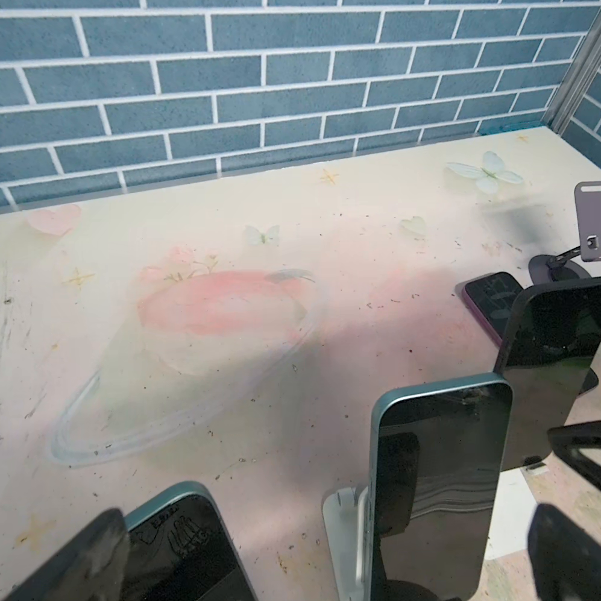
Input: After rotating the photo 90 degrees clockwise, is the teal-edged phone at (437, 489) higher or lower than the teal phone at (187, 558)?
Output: Lower.
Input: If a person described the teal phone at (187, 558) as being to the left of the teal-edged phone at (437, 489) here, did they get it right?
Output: Yes.
